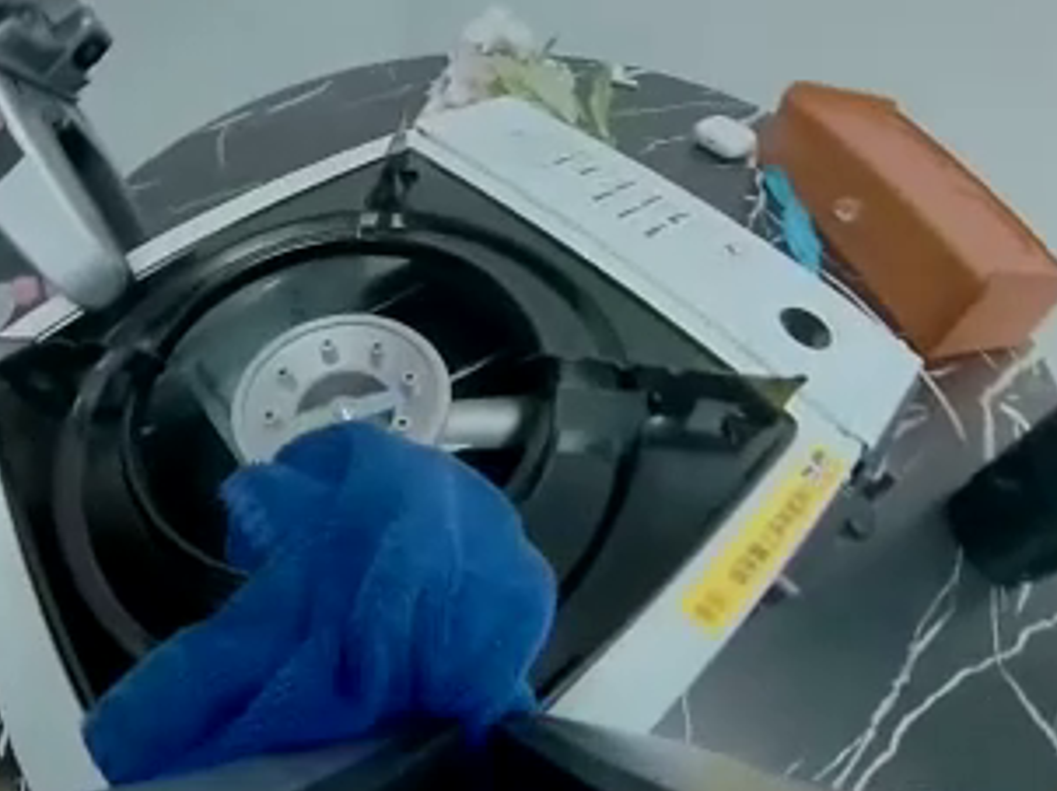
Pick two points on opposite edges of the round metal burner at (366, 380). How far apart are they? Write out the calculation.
Real size ≈ 6.9 cm
Edges: (236, 393), (445, 373)
Size in pixels = √((445 - 236)² + (393 - 373)²) = 210 px
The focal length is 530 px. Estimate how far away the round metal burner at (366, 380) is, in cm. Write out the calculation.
Depth = focal length · real size / size in pixels = 530 · 6.9 / 210 = 17.4 cm
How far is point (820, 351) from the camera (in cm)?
18.0
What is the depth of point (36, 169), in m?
0.138
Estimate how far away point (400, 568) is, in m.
0.102
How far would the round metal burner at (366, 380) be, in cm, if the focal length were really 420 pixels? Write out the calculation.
Depth = focal length · real size / size in pixels = 420 · 6.9 / 210 = 13.8 cm
